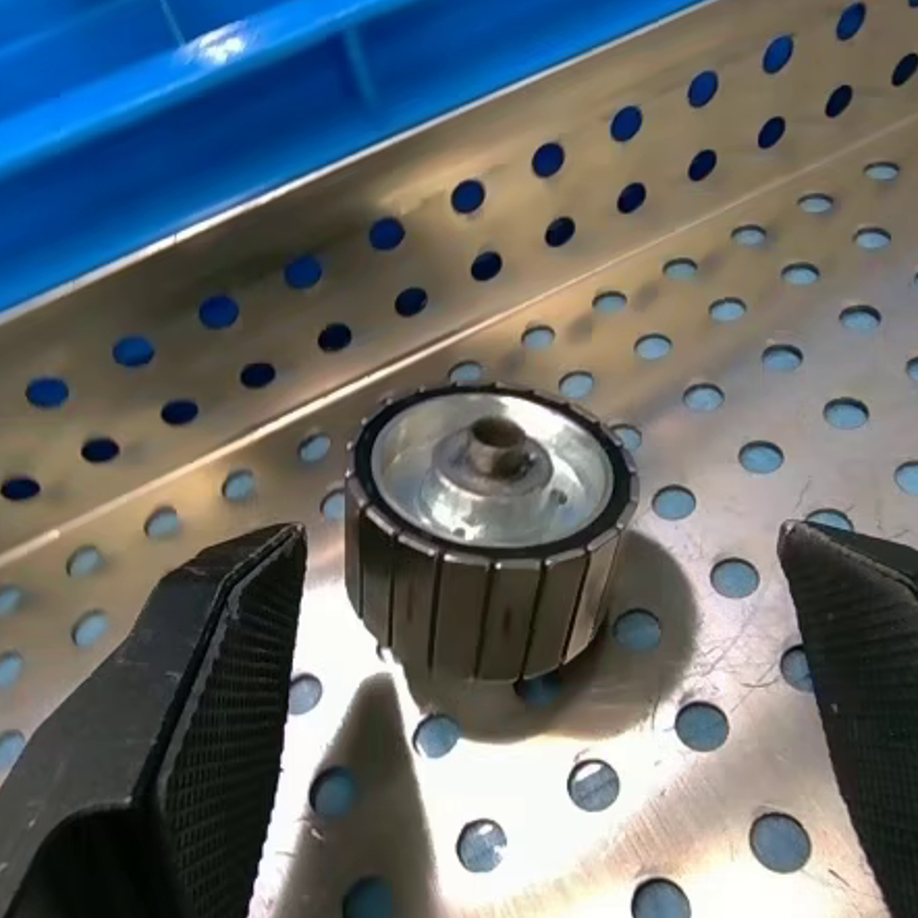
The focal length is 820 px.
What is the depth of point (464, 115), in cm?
13.8
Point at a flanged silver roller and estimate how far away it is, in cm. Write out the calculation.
Pixel: (493, 495)
Edges: (486, 678), (495, 385)
Size in pixels = √((495 − 486)² + (678 − 385)²) = 293 px
True size ≈ 4.3 cm
Distance = focal length × true size / size in pixels = 820 × 4.3 / 293 = 12.0 cm
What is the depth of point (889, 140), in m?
0.183
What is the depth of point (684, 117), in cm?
15.9
